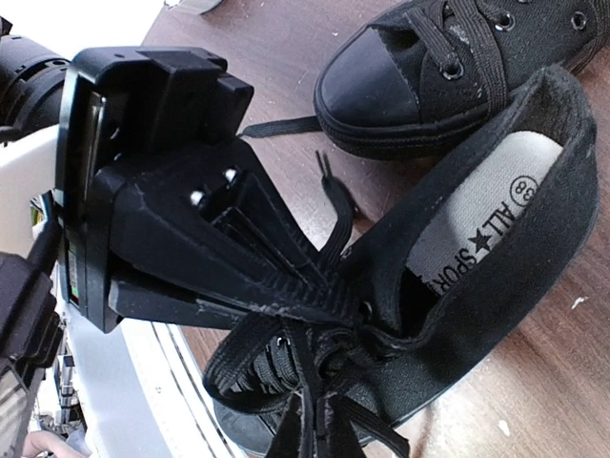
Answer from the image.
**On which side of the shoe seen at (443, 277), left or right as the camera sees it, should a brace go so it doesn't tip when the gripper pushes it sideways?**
right

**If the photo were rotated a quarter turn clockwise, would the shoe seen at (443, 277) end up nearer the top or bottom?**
bottom

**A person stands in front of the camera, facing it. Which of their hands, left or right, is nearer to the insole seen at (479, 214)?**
left

